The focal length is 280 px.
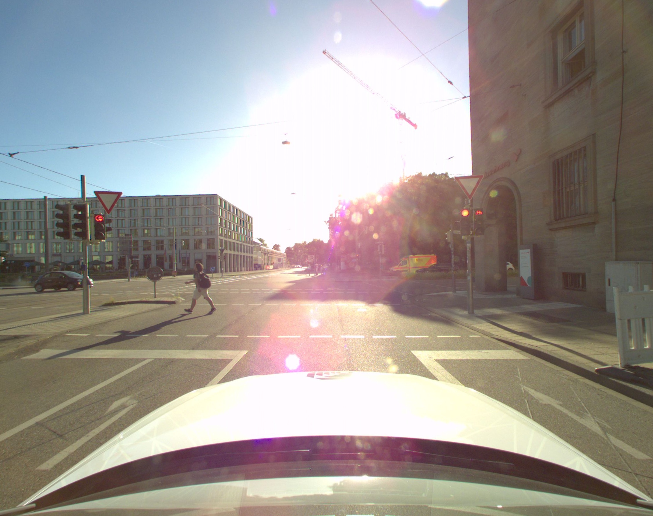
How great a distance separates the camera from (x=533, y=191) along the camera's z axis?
33.8 feet

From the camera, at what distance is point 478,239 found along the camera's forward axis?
1413cm

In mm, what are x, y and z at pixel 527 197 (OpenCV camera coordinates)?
(7492, -2208, 10619)

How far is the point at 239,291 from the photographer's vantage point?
17110 millimetres

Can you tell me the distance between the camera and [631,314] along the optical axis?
3671 mm

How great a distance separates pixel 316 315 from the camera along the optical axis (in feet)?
29.2

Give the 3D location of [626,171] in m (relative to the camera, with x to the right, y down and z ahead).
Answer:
(7.41, -2.10, 7.04)

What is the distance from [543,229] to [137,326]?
42.5ft

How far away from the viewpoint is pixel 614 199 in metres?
7.34

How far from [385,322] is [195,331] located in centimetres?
485

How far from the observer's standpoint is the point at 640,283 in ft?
12.0

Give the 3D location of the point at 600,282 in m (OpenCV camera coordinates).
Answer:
(7.55, 0.68, 7.78)

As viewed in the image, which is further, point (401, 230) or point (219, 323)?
point (401, 230)

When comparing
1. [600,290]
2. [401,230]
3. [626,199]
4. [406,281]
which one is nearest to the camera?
[626,199]

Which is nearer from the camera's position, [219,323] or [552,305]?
[219,323]

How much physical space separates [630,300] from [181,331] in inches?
319

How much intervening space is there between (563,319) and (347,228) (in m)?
39.9

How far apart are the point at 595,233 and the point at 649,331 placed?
18.5ft

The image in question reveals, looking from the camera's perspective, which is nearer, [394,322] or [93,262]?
[394,322]

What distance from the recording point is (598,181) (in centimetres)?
782

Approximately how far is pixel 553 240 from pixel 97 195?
49.3 feet

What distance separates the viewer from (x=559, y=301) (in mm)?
9009

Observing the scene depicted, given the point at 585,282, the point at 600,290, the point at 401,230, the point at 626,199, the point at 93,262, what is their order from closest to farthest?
the point at 626,199 → the point at 600,290 → the point at 585,282 → the point at 401,230 → the point at 93,262
